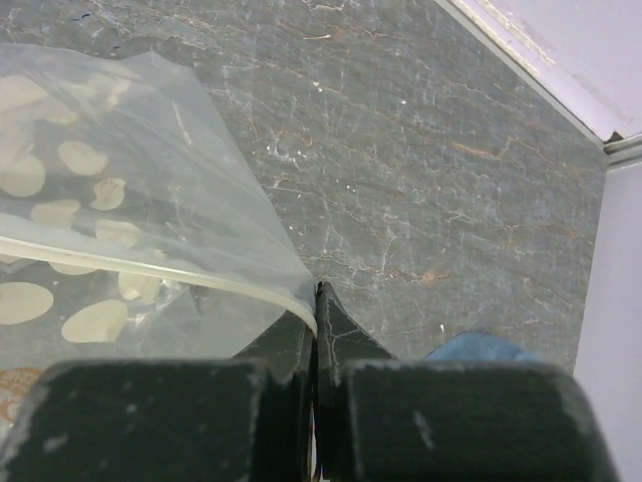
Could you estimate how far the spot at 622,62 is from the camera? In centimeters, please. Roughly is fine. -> It's 53cm away.
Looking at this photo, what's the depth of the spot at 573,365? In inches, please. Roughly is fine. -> It's about 20in away.
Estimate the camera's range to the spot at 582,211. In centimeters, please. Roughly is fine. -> It's roughly 57cm from the lens.
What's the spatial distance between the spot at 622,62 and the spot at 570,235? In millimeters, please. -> About 242mm, straight-line.
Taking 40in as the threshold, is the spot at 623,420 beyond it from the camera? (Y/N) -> N
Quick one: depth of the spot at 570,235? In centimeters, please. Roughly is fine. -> Looks like 55cm.
